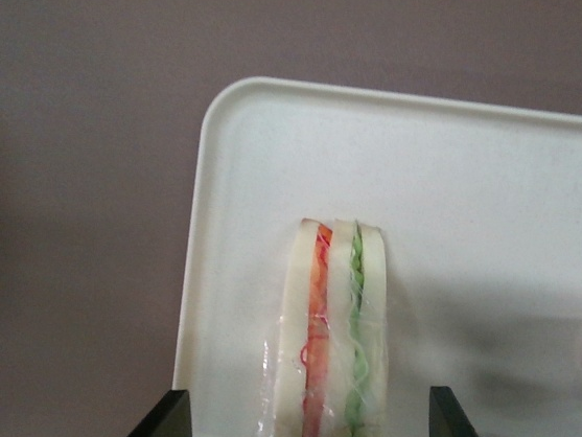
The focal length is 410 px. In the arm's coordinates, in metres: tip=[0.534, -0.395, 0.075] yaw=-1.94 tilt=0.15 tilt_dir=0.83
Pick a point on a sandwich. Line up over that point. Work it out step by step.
Sandwich: pixel (332, 354)
Spot straight below the gripper: (312, 365)
Error right in the picture ≈ 0.008 m
Error up in the picture ≈ 0.003 m
Picture right, in the arm's axes = (cos(yaw), sin(yaw)) = (cos(-1.94), sin(-1.94)) = (-0.361, -0.933)
Picture up, in the arm's axes = (-sin(yaw), cos(yaw)) = (0.933, -0.361)
Move = error right · picture right + error up · picture up = 0.008 · (-0.361, -0.933) + 0.003 · (0.933, -0.361) = (0.000, -0.009) m
New position = tip + move = (0.534, -0.395) + (0.000, -0.009) = (0.534, -0.404) m
Distance to move = √(0.000² + (-0.009)²) = 0.009 m
Lined up before moving (within 0.02 m)? 0.009 < 0.02, so yes
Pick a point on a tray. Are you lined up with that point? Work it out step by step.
Tray: pixel (502, 198)
Spot straight below the gripper: (312, 365)
Error right in the picture ≈ 0.092 m
Error up in the picture ≈ 0.070 m
Picture right, in the arm's axes = (cos(yaw), sin(yaw)) = (cos(-1.94), sin(-1.94)) = (-0.361, -0.933)
Picture up, in the arm's axes = (-sin(yaw), cos(yaw)) = (0.933, -0.361)
Move = error right · picture right + error up · picture up = 0.092 · (-0.361, -0.933) + 0.070 · (0.933, -0.361) = (0.032, -0.111) m
New position = tip + move = (0.534, -0.395) + (0.032, -0.111) = (0.566, -0.506) m
Distance to move = √(0.032² + (-0.111)²) = 0.116 m
Lined up (within 0.02 m)? 0.116 ≥ 0.02, so no
